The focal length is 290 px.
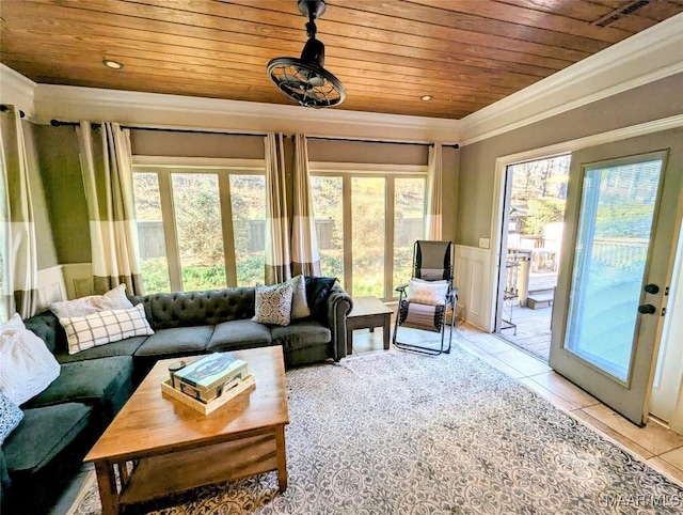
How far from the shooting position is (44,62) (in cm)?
224

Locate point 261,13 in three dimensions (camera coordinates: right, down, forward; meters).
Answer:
(-0.46, -1.41, 1.69)

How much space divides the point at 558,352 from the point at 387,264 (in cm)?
209

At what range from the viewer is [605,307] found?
91.6 inches

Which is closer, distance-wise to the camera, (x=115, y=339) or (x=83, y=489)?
(x=83, y=489)

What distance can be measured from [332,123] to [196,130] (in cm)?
150

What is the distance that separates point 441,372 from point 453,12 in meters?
2.73

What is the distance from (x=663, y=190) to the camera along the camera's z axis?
1.91 m

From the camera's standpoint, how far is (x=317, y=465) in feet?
5.82

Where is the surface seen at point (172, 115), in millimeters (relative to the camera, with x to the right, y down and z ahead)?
(-1752, -1464, 3021)

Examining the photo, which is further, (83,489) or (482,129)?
(482,129)

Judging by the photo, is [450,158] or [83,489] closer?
[83,489]

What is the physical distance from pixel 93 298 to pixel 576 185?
436cm

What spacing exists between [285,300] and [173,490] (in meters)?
1.67

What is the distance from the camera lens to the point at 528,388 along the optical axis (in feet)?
8.14

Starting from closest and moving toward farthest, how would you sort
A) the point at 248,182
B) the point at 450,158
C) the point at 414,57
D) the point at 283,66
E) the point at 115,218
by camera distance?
the point at 283,66, the point at 414,57, the point at 115,218, the point at 248,182, the point at 450,158

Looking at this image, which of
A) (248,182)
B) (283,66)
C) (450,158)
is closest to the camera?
(283,66)

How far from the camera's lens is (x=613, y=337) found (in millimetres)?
2273

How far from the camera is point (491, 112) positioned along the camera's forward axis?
3373 millimetres

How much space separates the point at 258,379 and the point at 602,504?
1.98 metres

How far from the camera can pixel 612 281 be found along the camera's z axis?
2264 mm

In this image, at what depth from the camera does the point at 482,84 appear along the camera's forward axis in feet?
8.96

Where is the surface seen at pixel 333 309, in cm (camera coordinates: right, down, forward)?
(-8, 51, 286)
